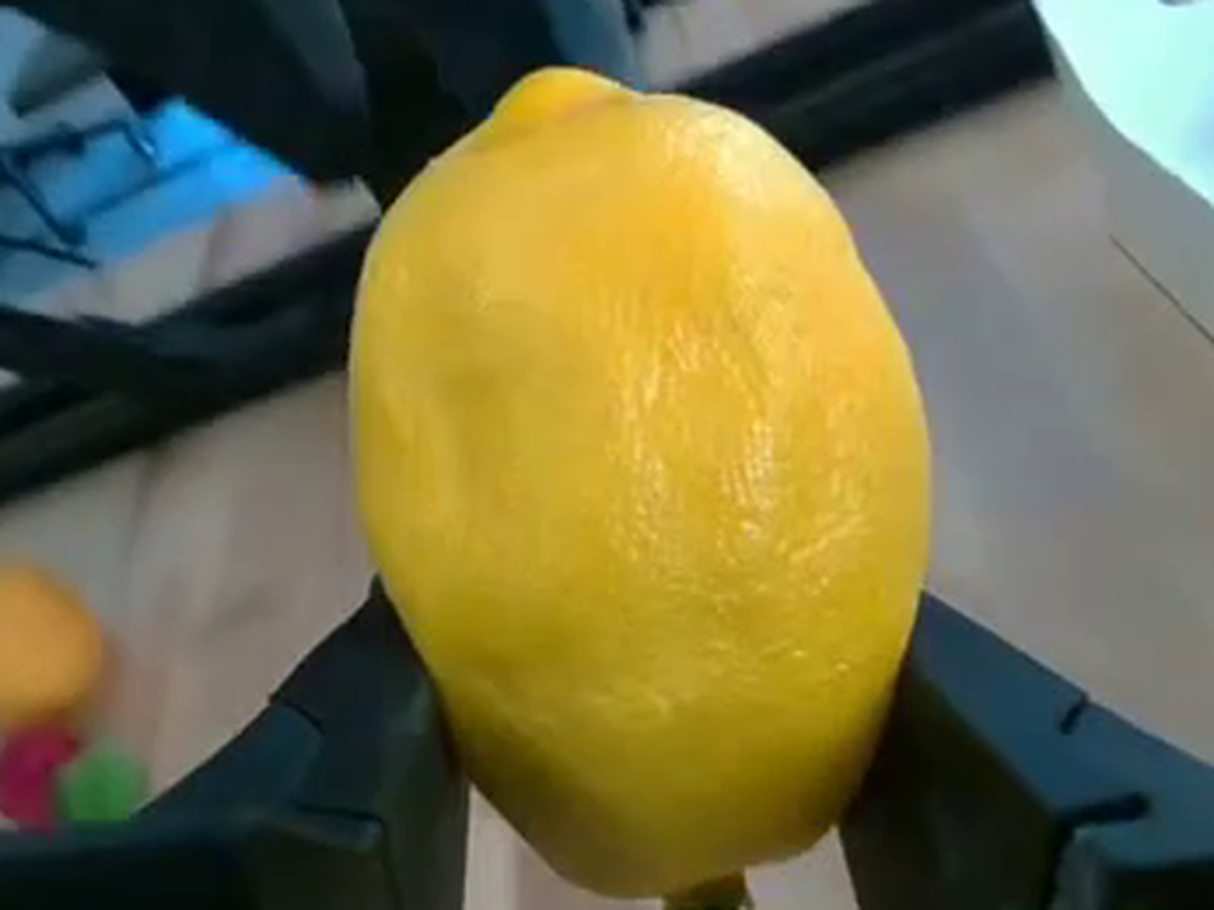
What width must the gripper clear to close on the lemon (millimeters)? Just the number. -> 42
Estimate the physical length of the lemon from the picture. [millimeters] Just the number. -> 61
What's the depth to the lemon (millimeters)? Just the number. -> 75
